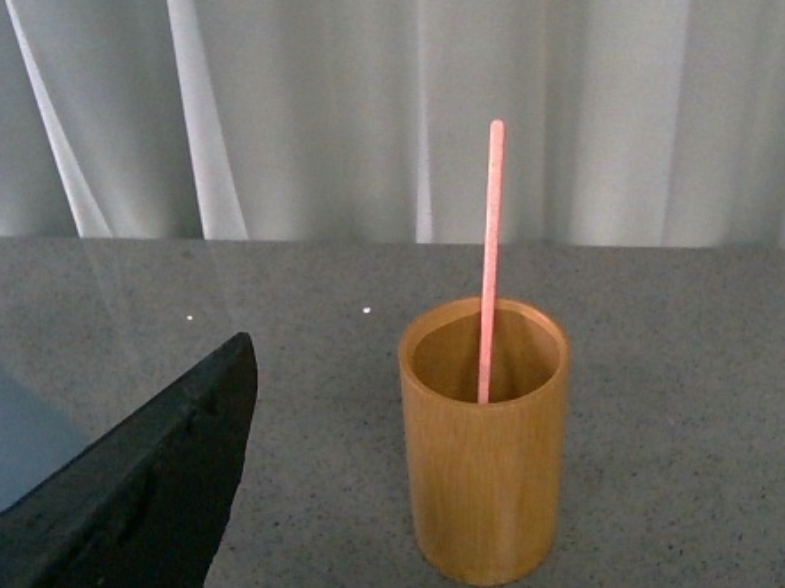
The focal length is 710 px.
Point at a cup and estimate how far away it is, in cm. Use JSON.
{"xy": [483, 462], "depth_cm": 31.7}
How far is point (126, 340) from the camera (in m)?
0.543
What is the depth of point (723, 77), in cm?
56.3
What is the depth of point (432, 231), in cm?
65.5
